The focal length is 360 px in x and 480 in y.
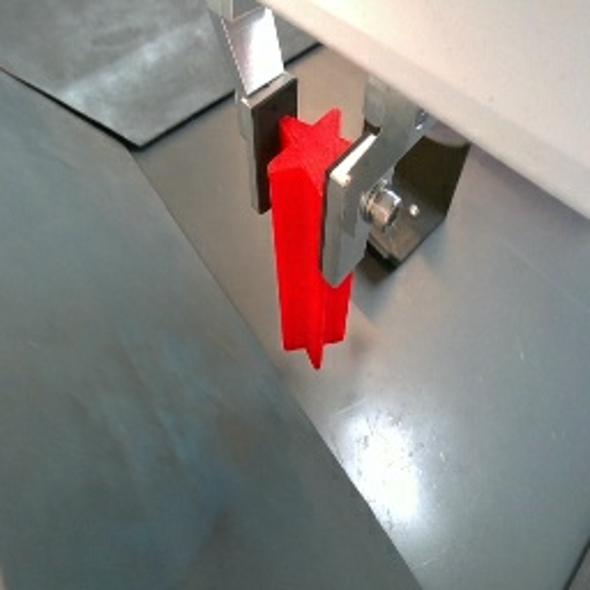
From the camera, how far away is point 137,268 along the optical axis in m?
0.279

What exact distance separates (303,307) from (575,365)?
276 mm

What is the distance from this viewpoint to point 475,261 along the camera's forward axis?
0.354m

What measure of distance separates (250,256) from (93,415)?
211 millimetres

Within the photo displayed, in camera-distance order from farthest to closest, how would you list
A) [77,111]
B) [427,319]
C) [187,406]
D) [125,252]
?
[77,111]
[427,319]
[125,252]
[187,406]

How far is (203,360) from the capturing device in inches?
9.93

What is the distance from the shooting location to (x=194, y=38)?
45.9cm

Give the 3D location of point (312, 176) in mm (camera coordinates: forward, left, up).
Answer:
(121, -8, 30)

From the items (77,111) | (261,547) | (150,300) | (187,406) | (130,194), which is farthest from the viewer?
(77,111)

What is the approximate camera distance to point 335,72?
0.504 meters

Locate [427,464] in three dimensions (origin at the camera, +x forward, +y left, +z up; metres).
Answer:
(0.272, -0.106, -0.097)

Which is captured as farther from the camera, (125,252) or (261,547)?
(125,252)

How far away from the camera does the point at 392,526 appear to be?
0.255 meters

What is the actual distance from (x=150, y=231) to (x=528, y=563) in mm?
352

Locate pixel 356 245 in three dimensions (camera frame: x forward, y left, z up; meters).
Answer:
(0.127, -0.024, 0.013)

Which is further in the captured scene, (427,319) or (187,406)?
(427,319)

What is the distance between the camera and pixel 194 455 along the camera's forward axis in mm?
195

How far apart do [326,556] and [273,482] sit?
0.139ft

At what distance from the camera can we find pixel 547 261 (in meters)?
0.351

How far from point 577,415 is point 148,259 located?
1.178 ft

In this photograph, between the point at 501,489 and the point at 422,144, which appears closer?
the point at 501,489

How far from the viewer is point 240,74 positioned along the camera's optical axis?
0.124 meters

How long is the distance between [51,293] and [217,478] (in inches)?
5.03
